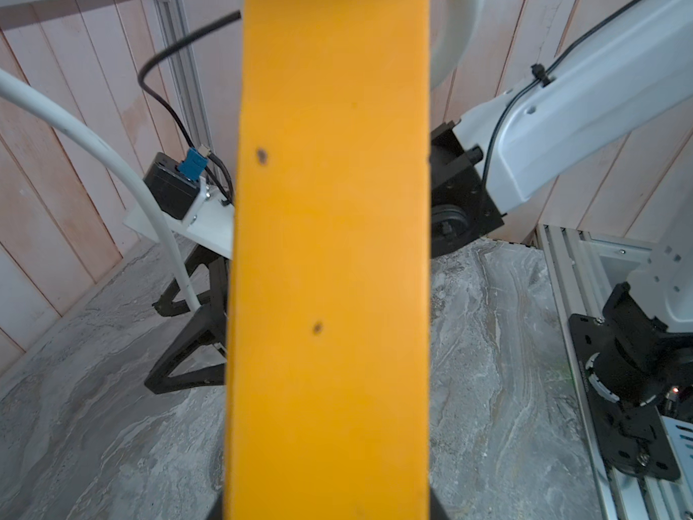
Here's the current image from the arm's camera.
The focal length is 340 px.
The range from the camera to the strip @ (330, 255) is 0.052m.
The range from the camera to the spot at pixel (519, 122) is 0.228m.
Seen from the camera, the spot at pixel (360, 161) lies at a depth of 0.053m.
Between the spot at pixel (514, 136) and the spot at pixel (31, 17), the lens is nearest to the spot at pixel (514, 136).
For the spot at pixel (662, 331) versus the spot at pixel (480, 149), closer to the camera is the spot at pixel (480, 149).
The distance from the camera to the spot at pixel (63, 224) is 0.477m.
